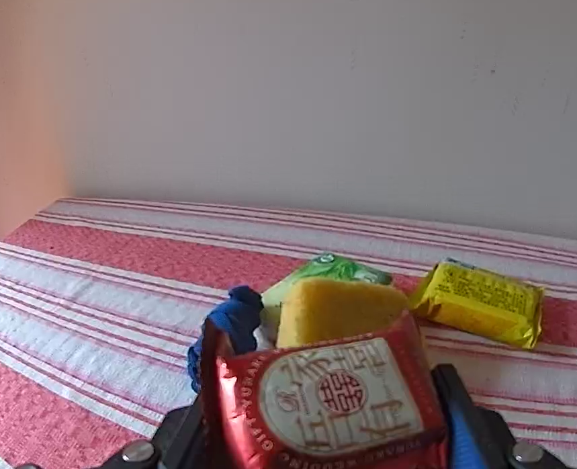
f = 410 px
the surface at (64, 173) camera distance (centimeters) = 45.0
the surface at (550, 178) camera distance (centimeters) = 30.0
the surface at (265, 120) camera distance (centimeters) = 35.5
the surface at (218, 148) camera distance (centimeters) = 38.0
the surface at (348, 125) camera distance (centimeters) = 33.7
